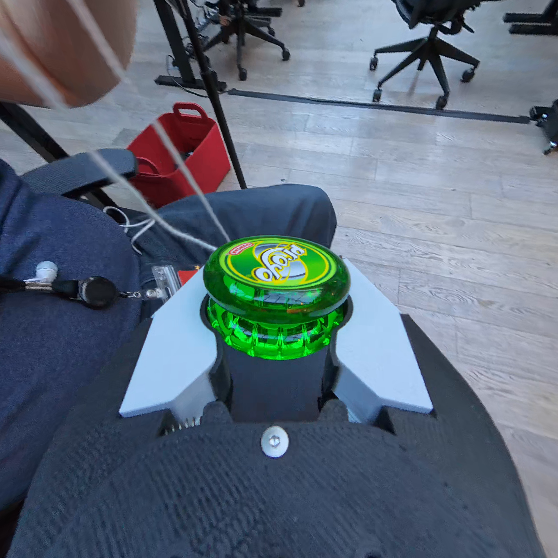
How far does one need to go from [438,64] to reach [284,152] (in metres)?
1.035

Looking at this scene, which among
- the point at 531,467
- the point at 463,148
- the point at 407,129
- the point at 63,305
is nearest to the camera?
the point at 63,305

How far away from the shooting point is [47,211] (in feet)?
0.798

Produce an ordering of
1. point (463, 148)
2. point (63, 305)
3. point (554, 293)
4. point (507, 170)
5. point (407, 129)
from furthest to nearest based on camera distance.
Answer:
point (407, 129) > point (463, 148) > point (507, 170) > point (554, 293) > point (63, 305)

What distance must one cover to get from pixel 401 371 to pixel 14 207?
34.5 centimetres

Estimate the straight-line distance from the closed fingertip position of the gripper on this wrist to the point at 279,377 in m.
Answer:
0.193

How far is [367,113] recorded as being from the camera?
1469 mm

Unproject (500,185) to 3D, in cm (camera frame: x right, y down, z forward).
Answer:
(109.0, -46.0, 115.3)

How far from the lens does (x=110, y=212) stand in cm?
36.7

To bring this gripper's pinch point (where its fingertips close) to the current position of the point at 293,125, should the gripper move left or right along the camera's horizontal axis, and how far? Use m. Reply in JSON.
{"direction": "right", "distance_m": 0.094}

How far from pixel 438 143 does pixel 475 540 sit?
5.691ft

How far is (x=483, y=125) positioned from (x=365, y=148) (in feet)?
2.301

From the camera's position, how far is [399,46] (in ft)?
4.896

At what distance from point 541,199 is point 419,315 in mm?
884

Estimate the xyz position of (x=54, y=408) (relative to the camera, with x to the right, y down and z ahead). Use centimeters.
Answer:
(-19.4, 11.2, 20.2)

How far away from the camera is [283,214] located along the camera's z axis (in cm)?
41.6

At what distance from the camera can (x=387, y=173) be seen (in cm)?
124.4

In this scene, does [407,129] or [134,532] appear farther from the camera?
[407,129]

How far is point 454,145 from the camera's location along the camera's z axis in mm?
1296

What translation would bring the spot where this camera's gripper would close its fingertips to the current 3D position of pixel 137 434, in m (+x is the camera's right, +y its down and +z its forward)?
(-0.032, 0.050, -0.098)

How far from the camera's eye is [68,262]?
0.225 metres

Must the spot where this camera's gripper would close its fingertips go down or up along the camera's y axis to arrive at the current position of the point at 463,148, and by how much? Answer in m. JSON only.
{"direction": "up", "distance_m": 0.697}

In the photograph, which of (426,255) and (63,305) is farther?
(426,255)

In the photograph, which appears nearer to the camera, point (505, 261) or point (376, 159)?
point (505, 261)

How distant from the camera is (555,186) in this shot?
112.8cm

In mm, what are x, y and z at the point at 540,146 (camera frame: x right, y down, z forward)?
(1392, -709, 1248)

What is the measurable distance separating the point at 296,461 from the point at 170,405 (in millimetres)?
35
